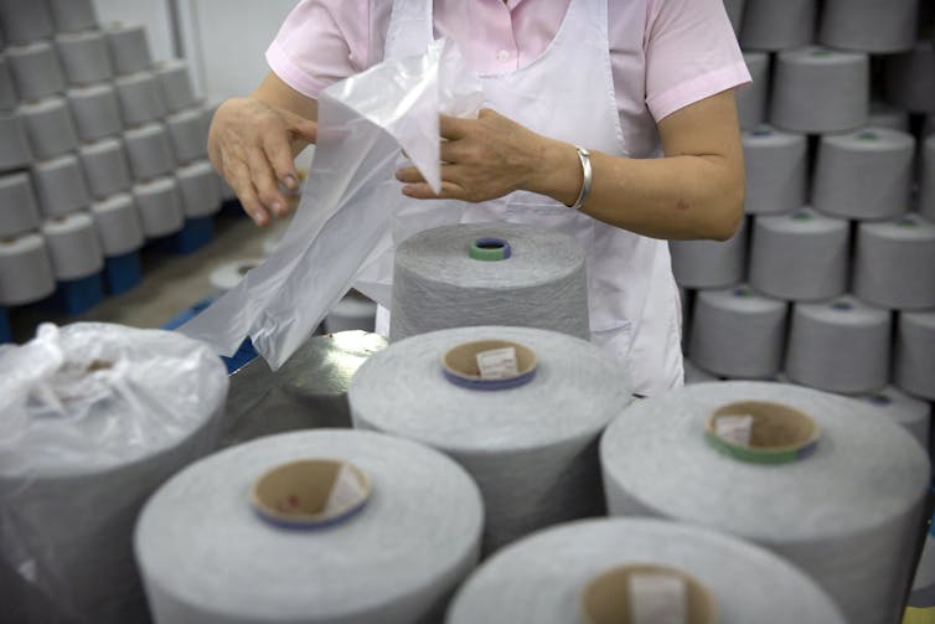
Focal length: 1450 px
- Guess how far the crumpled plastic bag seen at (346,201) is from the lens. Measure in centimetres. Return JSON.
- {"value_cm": 128.5}
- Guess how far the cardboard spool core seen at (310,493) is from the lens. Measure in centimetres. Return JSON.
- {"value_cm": 97.9}
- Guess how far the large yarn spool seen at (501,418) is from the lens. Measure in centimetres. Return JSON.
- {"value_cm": 102.8}
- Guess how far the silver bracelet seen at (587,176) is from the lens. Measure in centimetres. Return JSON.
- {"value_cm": 124.3}
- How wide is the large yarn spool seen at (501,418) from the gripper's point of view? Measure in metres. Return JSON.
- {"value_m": 0.179}
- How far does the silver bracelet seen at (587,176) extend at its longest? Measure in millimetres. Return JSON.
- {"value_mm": 51}
